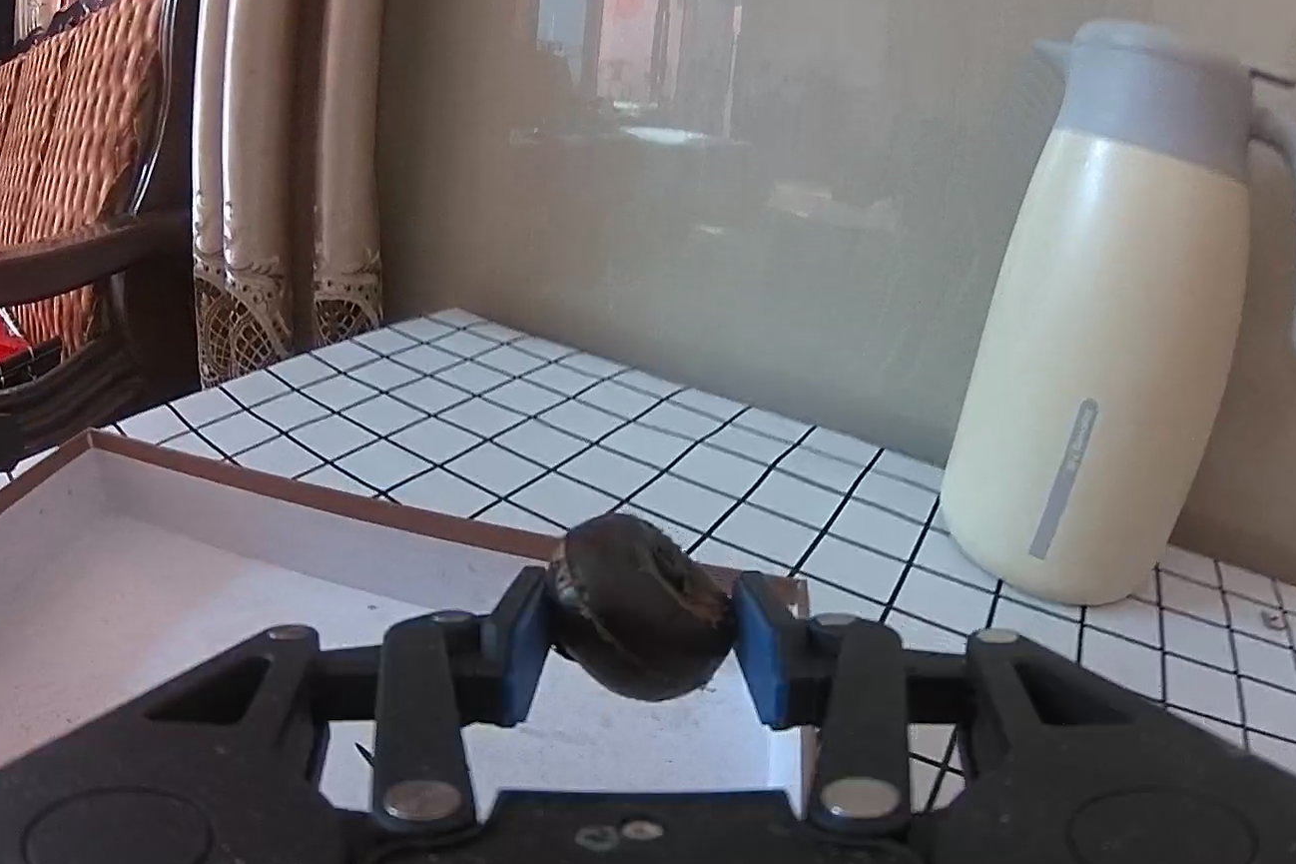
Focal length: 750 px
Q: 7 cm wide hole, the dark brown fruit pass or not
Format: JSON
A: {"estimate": true}
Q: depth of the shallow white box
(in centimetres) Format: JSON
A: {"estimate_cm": 27.9}
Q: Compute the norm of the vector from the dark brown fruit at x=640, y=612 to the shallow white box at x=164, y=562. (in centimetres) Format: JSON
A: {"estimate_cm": 26.7}
